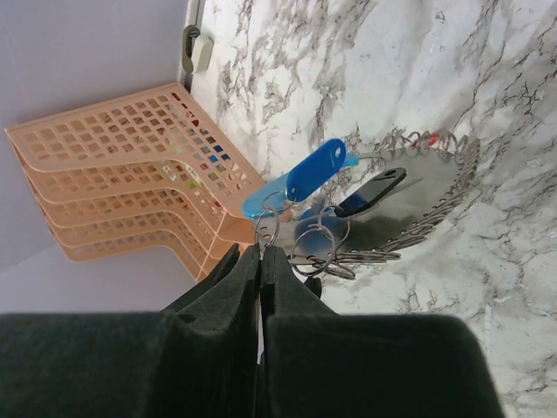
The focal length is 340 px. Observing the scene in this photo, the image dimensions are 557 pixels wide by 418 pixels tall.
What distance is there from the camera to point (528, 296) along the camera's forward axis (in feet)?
1.11

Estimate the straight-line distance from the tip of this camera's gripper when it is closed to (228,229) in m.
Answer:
0.44

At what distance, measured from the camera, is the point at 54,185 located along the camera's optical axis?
1.707 ft

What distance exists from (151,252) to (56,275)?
19.5 cm

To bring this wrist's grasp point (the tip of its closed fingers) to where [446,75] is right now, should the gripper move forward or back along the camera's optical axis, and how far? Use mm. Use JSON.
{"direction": "forward", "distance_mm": 151}

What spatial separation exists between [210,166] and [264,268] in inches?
17.83

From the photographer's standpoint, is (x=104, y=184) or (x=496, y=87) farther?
(x=104, y=184)

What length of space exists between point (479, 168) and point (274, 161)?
0.29 metres

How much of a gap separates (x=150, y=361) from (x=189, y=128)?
0.58 metres

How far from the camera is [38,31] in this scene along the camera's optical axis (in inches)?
15.81

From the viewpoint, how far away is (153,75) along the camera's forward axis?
569 millimetres

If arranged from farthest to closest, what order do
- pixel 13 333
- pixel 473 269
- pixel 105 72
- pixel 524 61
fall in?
pixel 105 72
pixel 473 269
pixel 524 61
pixel 13 333

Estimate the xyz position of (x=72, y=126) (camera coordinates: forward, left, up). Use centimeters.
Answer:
(49.5, 30.2, 12.2)

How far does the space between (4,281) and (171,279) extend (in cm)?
32.0

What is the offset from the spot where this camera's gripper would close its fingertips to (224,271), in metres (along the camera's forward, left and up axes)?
(0.016, 0.020, -0.011)

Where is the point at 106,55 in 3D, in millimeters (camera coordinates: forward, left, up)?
(482, 247, 221)

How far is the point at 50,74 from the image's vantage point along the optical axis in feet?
1.48

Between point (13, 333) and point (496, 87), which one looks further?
point (496, 87)

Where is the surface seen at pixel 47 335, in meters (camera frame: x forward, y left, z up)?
(0.033, 0.023, -0.012)

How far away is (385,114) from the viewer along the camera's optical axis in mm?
358

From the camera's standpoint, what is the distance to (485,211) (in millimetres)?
331

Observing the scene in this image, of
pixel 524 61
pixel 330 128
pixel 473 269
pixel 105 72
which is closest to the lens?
pixel 524 61

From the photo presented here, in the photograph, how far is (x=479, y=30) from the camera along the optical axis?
0.880 ft

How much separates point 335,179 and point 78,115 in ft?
1.28

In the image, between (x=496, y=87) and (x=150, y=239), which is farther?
(x=150, y=239)

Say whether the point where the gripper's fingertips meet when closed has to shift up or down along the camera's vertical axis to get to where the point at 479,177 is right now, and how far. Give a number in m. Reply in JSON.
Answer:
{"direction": "up", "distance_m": 0.050}

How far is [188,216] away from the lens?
669 mm
